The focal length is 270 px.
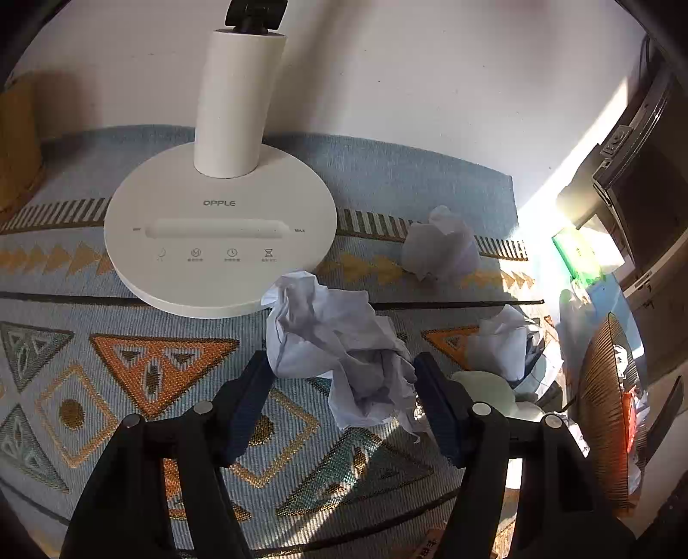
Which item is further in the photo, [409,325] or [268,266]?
[409,325]

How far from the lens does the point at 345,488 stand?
99mm

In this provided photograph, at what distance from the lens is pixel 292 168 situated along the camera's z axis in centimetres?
18.3

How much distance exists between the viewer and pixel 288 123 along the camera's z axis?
202 millimetres

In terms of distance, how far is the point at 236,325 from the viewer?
125 mm

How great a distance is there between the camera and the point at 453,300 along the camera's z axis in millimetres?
193

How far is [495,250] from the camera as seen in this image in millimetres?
265

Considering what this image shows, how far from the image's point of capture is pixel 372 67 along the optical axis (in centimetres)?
16.5

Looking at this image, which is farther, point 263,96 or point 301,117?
point 301,117

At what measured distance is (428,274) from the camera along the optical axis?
18.1cm

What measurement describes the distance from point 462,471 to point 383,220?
0.638 feet

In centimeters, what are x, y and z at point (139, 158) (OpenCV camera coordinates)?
(-16.8, -10.7, 15.3)

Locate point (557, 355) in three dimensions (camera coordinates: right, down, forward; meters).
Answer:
(0.130, 0.041, 0.115)

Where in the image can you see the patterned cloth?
(108,357)

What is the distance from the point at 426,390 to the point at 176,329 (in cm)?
11.8

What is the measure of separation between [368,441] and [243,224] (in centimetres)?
13.5

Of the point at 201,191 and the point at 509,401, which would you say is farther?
the point at 201,191

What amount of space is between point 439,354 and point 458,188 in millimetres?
197
